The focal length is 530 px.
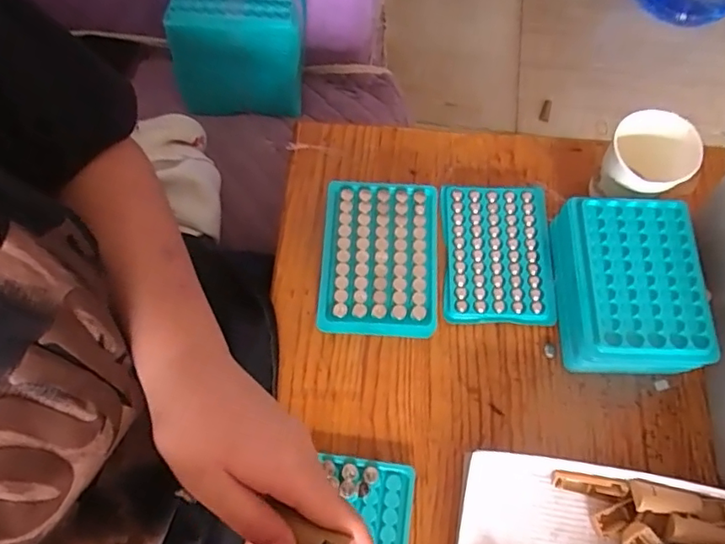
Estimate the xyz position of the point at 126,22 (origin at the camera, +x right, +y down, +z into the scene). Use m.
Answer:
(-0.277, -0.294, 0.631)

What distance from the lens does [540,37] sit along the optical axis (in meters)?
1.239

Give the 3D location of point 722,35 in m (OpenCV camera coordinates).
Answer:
(0.811, -0.532, 1.160)

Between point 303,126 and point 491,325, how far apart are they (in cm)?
25.7

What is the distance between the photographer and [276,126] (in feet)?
2.036

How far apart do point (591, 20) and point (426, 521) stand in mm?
1218

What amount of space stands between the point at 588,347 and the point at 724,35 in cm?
117.1

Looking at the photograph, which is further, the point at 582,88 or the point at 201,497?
the point at 582,88

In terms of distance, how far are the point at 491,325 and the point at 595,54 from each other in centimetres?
104.1

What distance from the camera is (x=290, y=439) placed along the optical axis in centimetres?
28.2

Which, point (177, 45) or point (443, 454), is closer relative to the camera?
point (443, 454)

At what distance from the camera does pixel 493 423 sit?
422 millimetres

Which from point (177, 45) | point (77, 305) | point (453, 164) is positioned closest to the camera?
point (77, 305)

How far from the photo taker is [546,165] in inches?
19.39

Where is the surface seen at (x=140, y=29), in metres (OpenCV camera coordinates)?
(-0.265, -0.289, 0.639)

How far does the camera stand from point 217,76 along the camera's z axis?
580 mm

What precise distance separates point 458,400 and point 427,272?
0.348 ft

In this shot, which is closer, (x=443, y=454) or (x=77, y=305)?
(x=77, y=305)

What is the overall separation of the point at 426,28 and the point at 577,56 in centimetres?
38.4

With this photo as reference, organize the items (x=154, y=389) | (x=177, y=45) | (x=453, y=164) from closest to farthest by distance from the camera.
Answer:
1. (x=154, y=389)
2. (x=453, y=164)
3. (x=177, y=45)

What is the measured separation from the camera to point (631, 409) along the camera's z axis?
422mm

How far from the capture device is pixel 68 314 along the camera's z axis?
252 millimetres

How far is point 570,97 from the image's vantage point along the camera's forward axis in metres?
1.284
